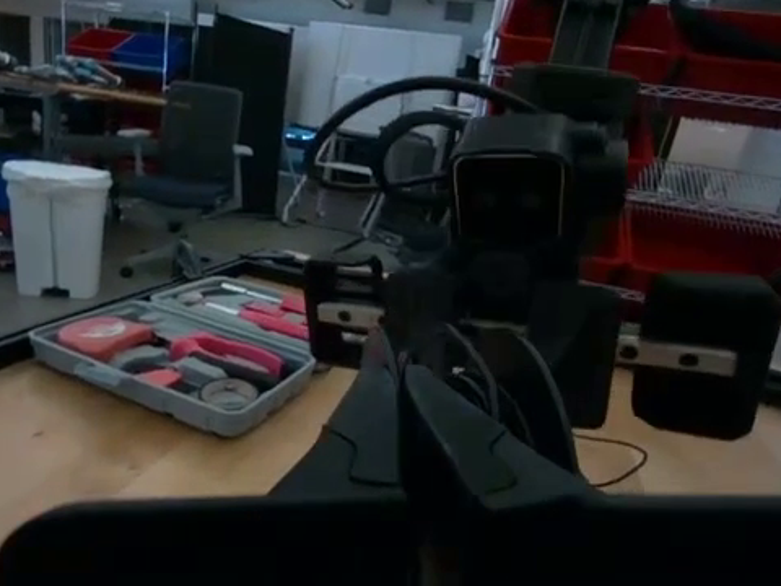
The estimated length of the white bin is 0.59 m.
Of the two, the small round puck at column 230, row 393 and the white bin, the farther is the white bin.
